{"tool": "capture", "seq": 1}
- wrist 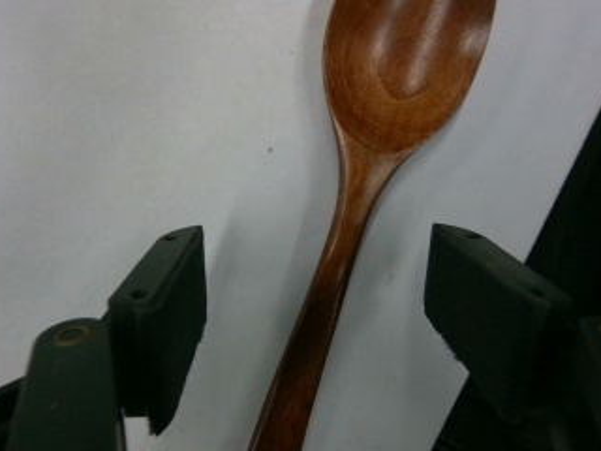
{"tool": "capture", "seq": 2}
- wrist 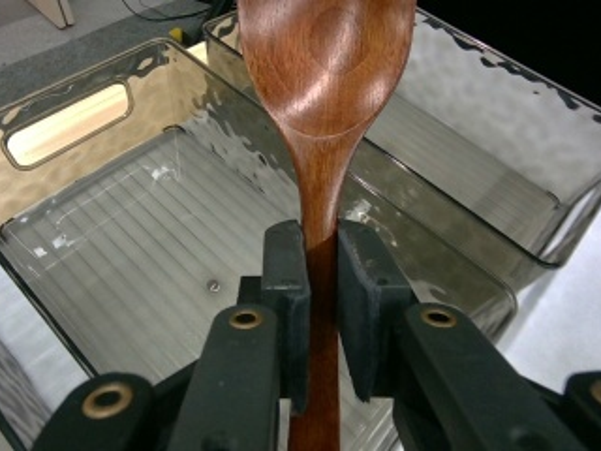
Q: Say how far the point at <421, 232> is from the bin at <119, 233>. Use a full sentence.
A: From the point at <421, 232> to the bin at <119, 233> it is 7.4 inches.
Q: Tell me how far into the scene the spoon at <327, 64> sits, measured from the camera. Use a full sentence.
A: The distance between the lens and the spoon at <327, 64> is 3.3 inches.
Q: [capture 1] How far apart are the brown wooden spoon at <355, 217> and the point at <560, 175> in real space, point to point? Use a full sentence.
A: The Euclidean distance from the brown wooden spoon at <355, 217> to the point at <560, 175> measures 2.5 inches.
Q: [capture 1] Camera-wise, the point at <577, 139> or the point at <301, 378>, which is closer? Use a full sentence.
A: From the camera's viewpoint, the closer of the point at <577, 139> and the point at <301, 378> is the point at <301, 378>.
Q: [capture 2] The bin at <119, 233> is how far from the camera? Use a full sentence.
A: Looking through the camera, the bin at <119, 233> is about 10.4 inches away.
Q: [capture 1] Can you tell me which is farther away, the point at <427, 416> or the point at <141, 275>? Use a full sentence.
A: Comparing the point at <427, 416> with the point at <141, 275>, the object at greater depth is the point at <427, 416>.
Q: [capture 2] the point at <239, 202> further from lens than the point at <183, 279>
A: yes
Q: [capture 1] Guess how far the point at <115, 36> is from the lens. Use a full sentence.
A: The point at <115, 36> has a depth from the camera of 4.5 inches.
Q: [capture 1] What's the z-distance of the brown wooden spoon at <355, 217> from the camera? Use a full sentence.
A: The distance between the camera and the brown wooden spoon at <355, 217> comes out to 4.6 inches.
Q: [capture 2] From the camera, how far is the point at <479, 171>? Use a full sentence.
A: From the lens, the point at <479, 171> is about 13.4 inches away.
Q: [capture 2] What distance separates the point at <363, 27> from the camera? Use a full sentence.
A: The z-distance from the camera to the point at <363, 27> is 3.3 inches.
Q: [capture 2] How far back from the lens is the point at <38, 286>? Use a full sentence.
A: Measured from the camera, the point at <38, 286> is 9.3 inches away.
